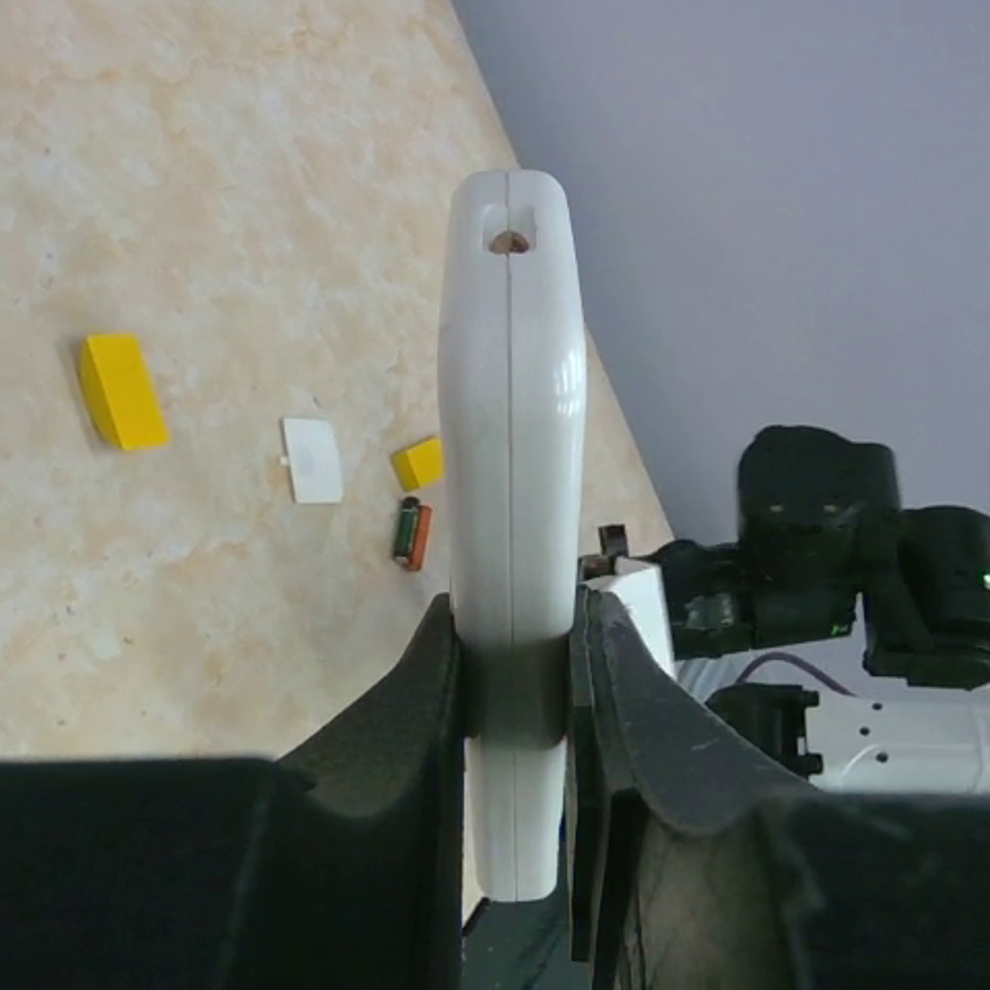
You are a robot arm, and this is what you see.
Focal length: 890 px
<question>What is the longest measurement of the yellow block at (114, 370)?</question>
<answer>53mm.</answer>
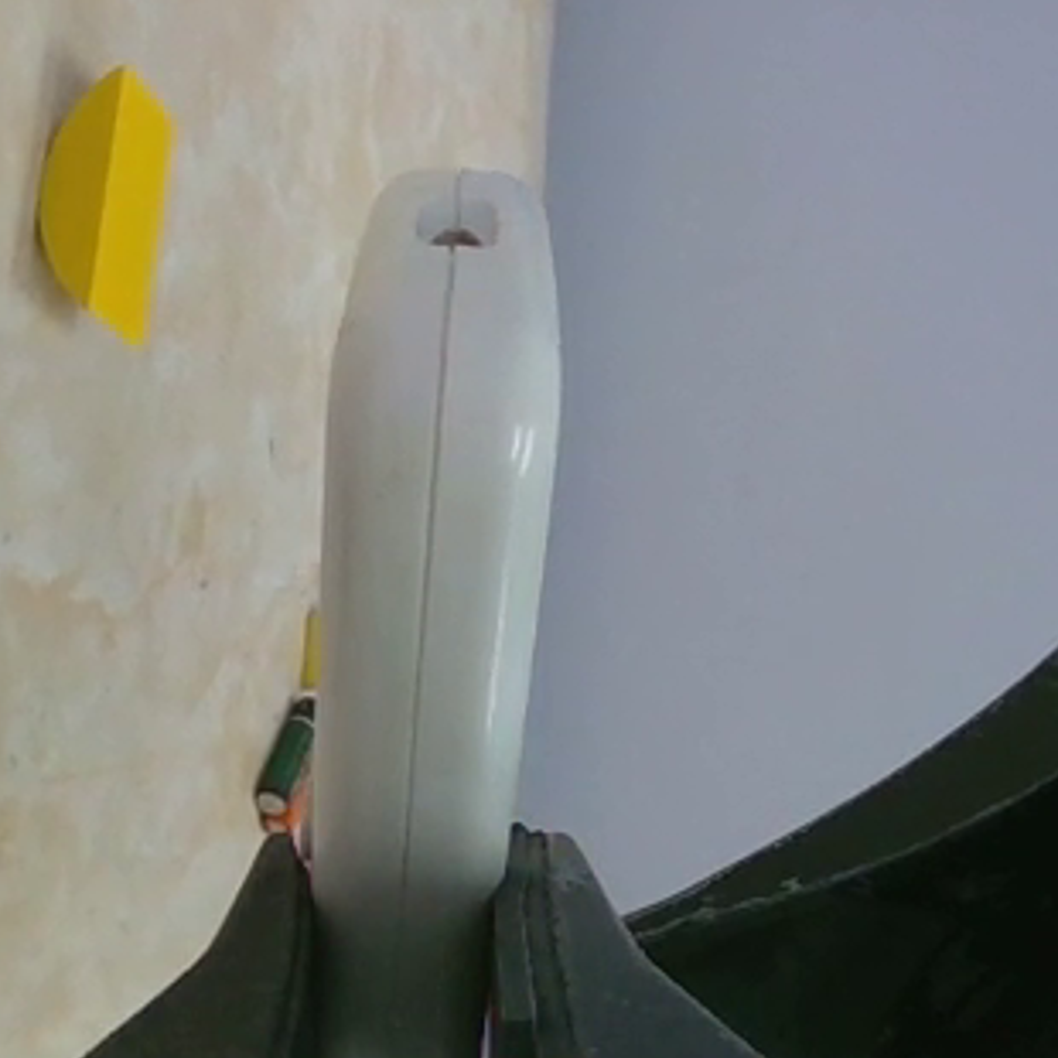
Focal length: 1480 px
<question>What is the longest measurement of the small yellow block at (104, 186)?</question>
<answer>51mm.</answer>
